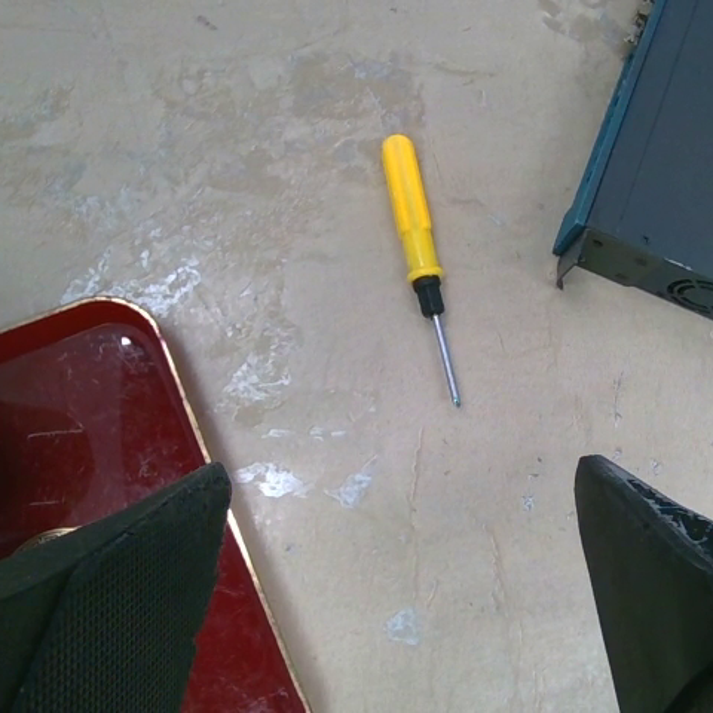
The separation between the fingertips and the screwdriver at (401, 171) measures 22.1cm.
